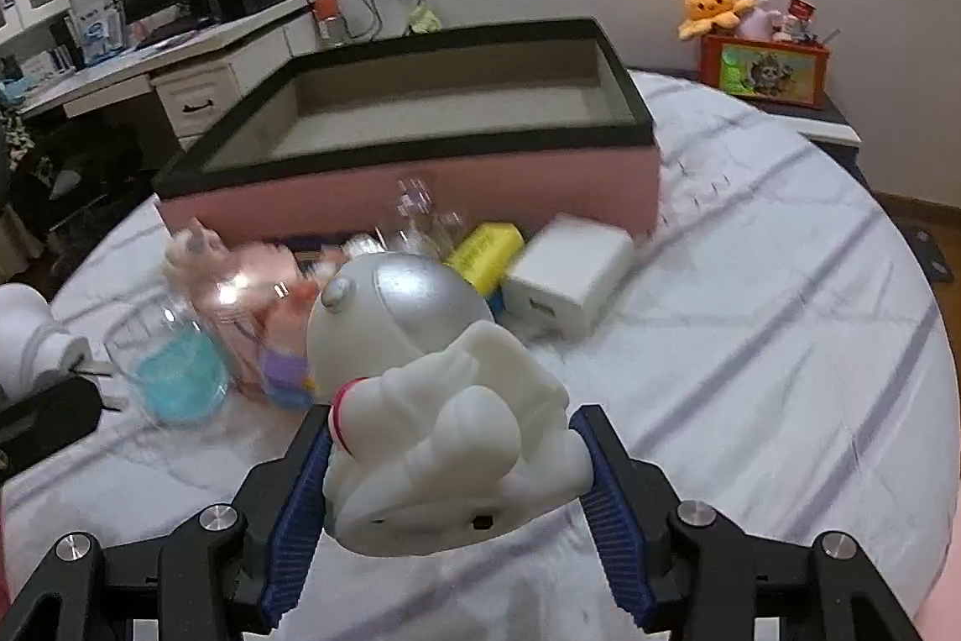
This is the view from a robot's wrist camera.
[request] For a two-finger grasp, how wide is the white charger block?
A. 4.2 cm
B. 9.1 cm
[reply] A
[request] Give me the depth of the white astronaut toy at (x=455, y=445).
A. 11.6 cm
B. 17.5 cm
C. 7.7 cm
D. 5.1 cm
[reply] C
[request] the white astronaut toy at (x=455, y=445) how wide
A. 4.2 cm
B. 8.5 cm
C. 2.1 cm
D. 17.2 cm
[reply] A
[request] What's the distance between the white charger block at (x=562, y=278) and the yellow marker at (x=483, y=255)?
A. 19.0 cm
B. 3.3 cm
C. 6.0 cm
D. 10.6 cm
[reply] B
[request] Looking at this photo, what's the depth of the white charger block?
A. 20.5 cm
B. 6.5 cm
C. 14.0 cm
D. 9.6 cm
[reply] A
